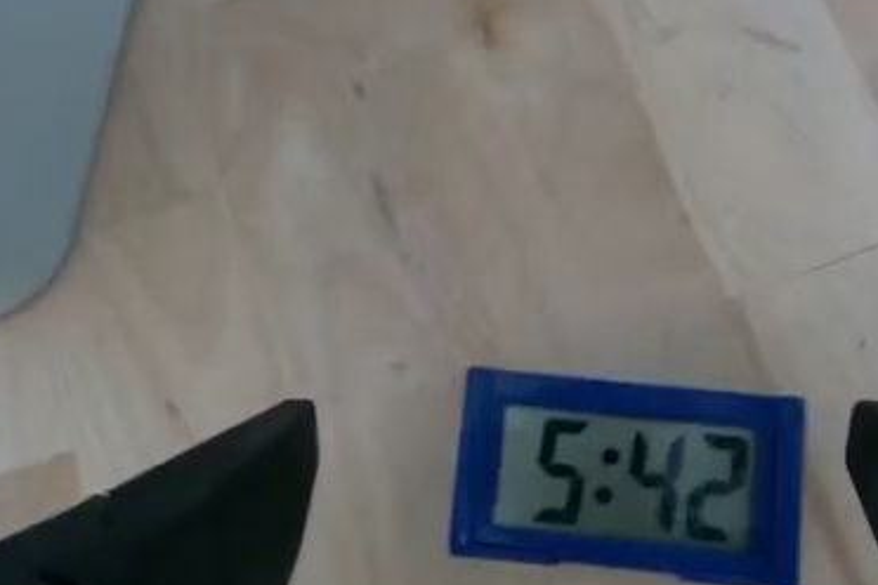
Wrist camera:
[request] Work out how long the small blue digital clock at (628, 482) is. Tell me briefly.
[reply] Maybe 0.062 m.
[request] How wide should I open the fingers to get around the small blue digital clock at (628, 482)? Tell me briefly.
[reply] 0.033 m or so.
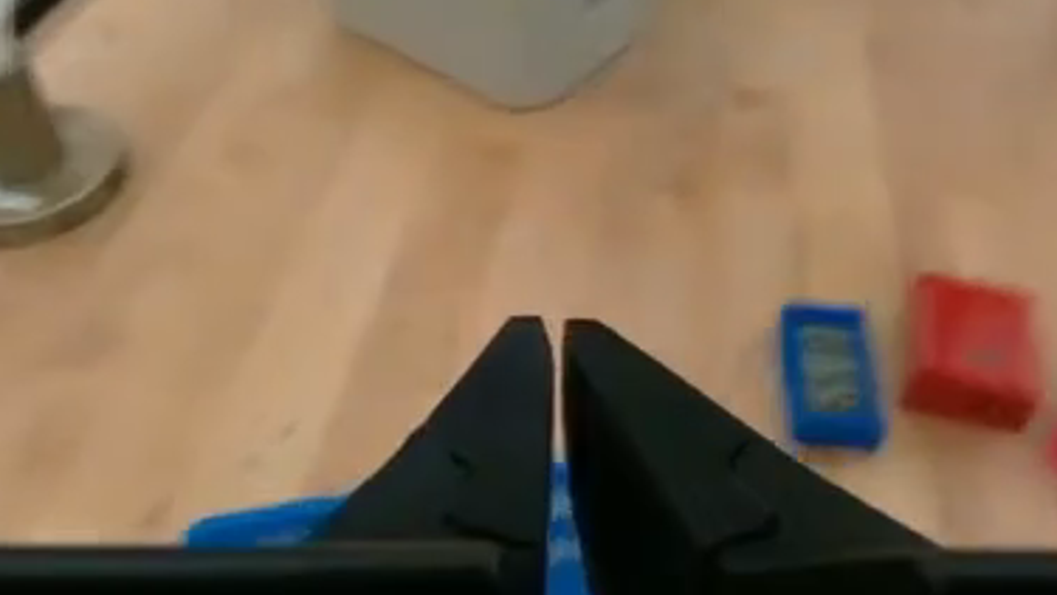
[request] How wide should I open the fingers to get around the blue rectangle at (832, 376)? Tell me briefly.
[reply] 0.036 m or so.
